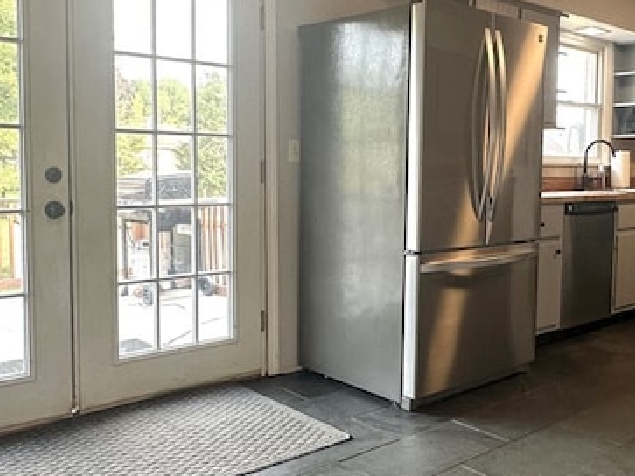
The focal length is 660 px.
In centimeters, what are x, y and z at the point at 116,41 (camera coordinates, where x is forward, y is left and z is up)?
(283, 85, 84)

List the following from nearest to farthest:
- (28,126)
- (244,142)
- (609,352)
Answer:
(28,126) → (244,142) → (609,352)

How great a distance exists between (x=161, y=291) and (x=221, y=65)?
1075 mm

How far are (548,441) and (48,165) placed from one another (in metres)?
2.25

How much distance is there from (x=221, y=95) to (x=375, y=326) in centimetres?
130

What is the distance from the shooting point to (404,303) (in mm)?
2904

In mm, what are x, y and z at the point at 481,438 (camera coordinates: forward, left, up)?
(2639, -654, -787)

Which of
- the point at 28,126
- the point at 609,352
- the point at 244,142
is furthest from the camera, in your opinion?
the point at 609,352

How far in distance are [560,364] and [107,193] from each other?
2481 millimetres

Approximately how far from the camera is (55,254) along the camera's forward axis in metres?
2.77

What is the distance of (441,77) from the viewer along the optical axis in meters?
2.80

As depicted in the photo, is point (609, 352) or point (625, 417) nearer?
point (625, 417)

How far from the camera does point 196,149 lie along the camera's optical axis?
10.1 ft

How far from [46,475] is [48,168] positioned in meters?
1.13

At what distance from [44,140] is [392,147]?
1.42 m

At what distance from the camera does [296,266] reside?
11.4ft

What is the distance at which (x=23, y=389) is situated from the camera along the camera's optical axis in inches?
108

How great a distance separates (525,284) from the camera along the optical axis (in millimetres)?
3288

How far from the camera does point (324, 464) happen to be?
2.44 m

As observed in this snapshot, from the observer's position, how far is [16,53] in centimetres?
261

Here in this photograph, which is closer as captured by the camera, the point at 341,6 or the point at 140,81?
the point at 140,81

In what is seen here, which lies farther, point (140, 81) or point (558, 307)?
point (558, 307)

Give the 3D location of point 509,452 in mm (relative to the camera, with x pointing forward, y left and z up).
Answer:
(2508, -728, -803)
